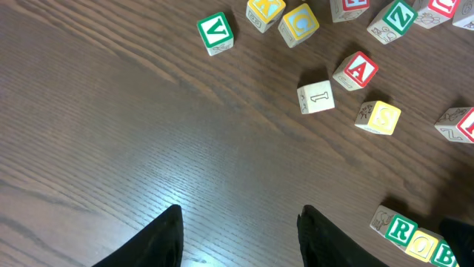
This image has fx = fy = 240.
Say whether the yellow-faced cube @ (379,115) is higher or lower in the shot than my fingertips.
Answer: higher
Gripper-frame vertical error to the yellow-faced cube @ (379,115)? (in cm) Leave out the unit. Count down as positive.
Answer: 2.3
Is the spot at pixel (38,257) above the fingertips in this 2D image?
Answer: no
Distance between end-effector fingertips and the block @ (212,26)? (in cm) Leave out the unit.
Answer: 21.3
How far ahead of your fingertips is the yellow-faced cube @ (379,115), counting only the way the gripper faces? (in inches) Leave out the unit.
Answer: 6.7
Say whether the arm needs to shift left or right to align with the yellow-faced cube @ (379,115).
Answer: right
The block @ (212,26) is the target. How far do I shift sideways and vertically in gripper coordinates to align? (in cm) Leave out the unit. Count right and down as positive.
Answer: -2.7, -6.3
